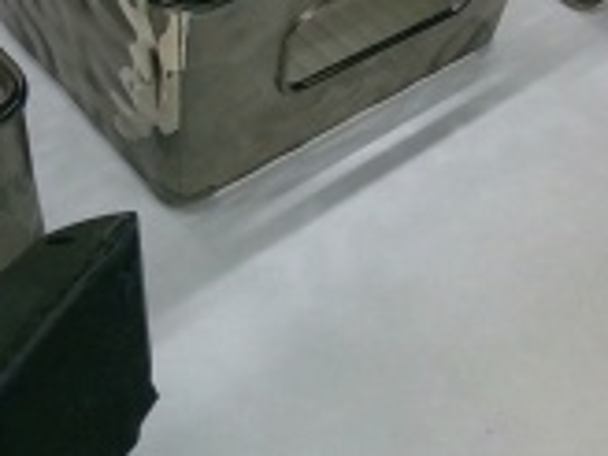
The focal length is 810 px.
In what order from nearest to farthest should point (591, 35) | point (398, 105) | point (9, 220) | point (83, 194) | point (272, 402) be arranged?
point (9, 220), point (272, 402), point (83, 194), point (398, 105), point (591, 35)

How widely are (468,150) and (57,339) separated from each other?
214 millimetres

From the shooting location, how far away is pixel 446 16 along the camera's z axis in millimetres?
265

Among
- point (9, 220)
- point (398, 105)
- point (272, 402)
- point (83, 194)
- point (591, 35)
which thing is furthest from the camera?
point (591, 35)

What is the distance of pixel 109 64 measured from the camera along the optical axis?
22.3 cm

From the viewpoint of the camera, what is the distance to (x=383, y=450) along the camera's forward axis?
20.6 centimetres

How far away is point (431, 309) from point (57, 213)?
4.36 inches

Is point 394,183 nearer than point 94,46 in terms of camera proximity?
No

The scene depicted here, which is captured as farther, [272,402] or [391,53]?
[391,53]

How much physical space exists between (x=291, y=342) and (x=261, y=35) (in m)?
0.082

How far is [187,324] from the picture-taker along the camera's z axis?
0.726ft

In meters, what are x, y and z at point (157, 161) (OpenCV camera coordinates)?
(-0.041, -0.019, 0.232)

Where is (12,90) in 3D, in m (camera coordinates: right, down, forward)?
(-0.057, -0.027, 0.164)

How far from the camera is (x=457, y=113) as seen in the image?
0.924 feet

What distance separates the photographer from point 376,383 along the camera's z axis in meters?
0.217

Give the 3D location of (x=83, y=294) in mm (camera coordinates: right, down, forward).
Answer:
(-22, 7, 83)

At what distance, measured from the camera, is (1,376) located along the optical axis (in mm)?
68

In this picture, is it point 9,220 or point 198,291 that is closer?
point 9,220

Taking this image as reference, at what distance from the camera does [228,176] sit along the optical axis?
245 millimetres

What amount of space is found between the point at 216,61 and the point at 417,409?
4.10 inches

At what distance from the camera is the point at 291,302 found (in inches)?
9.01

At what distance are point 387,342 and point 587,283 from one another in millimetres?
69
